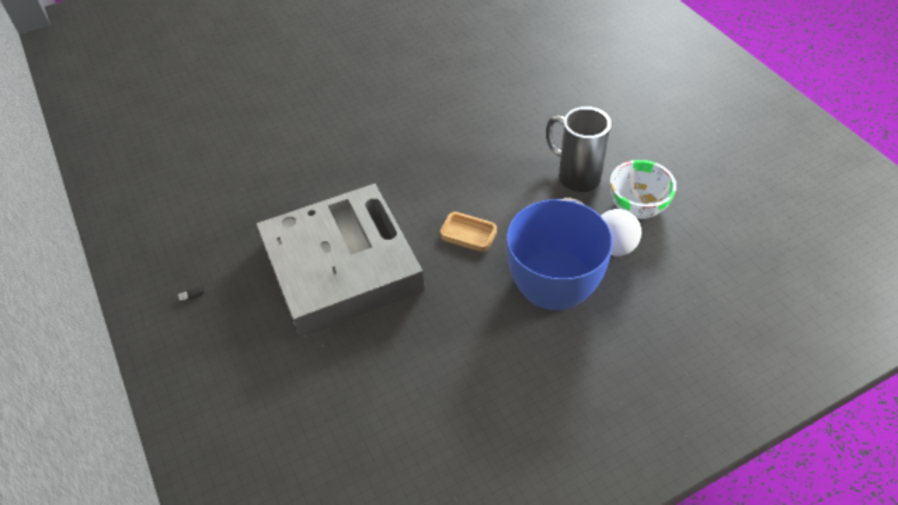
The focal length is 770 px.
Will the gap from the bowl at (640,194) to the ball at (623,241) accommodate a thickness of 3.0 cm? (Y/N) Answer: N
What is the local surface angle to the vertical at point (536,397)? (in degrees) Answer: 90
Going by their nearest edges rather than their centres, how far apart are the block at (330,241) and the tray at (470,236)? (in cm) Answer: 6.1
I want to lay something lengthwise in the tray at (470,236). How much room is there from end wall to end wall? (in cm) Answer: 6.9
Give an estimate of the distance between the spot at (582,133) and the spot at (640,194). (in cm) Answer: 12.9
